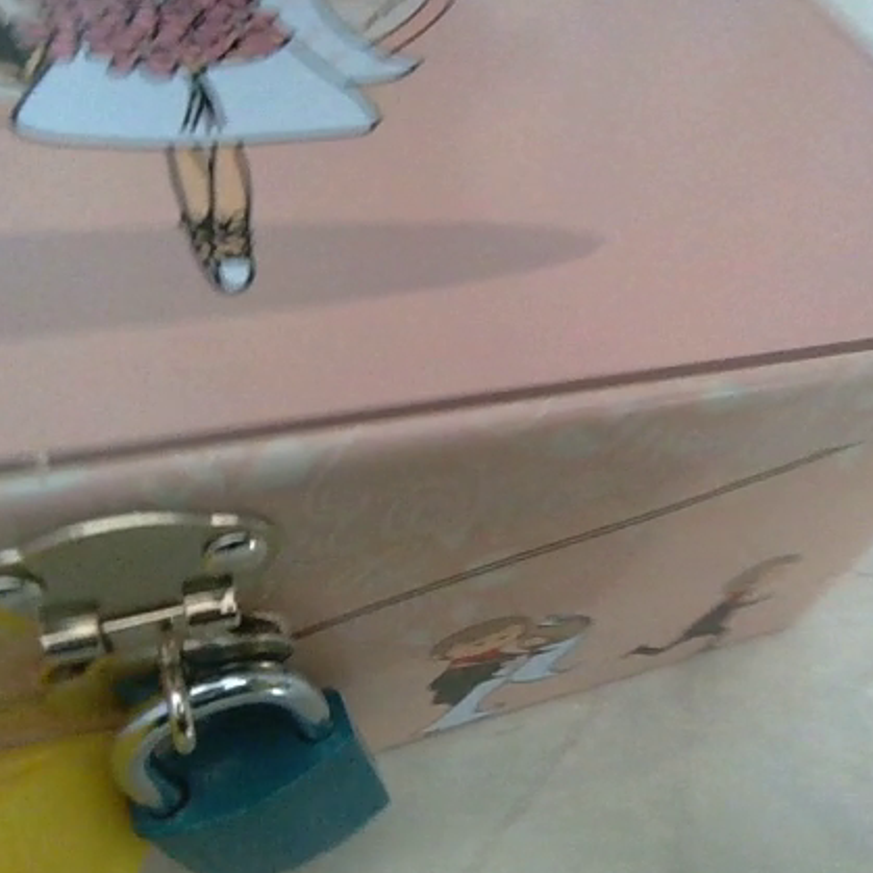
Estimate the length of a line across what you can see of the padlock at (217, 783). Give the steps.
Real size ≈ 2.4 cm
Edge pixels: (134, 818), (352, 729)
Size in the image = √((352 − 134)² + (818 − 729)²) = 235 px
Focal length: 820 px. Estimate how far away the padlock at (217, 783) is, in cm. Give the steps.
Depth = focal length × real size / size in the image = 820 × 2.4 / 235 = 8.4 cm
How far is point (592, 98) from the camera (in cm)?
10.0
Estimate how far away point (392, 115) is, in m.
0.089
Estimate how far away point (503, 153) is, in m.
0.089
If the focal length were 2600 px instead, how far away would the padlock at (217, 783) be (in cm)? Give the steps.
Depth = focal length × real size / size in the image = 2600 × 2.4 / 235 = 26.6 cm
